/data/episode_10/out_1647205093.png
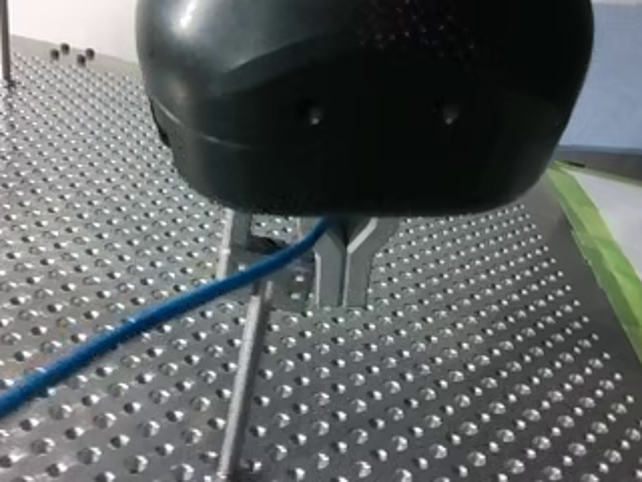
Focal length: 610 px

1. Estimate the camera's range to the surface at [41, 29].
73.9 centimetres.
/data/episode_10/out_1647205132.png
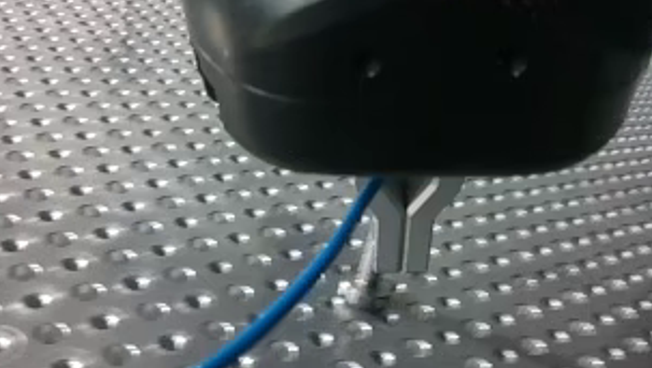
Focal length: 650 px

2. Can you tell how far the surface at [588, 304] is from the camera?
Estimated at 25.1 centimetres.
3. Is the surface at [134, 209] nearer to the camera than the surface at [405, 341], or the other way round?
Should be the surface at [405, 341].
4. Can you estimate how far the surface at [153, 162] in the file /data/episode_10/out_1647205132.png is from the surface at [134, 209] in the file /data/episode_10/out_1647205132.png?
About 3.5 centimetres apart.
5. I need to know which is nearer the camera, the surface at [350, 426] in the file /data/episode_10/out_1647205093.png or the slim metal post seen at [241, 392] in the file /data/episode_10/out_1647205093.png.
the slim metal post seen at [241, 392] in the file /data/episode_10/out_1647205093.png
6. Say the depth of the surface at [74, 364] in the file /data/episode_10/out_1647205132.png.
17.2 centimetres.
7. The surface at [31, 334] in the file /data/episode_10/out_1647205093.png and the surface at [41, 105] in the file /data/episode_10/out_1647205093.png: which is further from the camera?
My answer is the surface at [41, 105] in the file /data/episode_10/out_1647205093.png.
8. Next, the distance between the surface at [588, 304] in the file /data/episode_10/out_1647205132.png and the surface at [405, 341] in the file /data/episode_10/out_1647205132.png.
Close to 8.8 centimetres.
